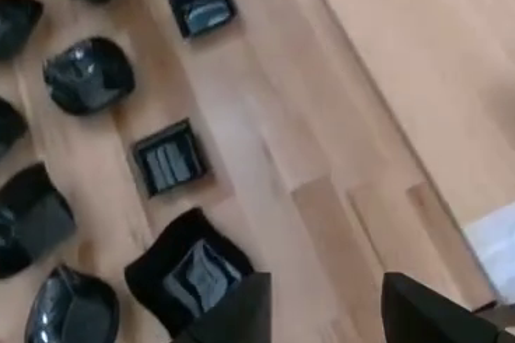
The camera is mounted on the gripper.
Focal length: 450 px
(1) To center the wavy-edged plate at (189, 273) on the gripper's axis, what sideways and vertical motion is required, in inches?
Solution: 4 inches to the left / 5 inches down.
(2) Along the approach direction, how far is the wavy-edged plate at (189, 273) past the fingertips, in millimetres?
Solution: Around 240 millimetres.
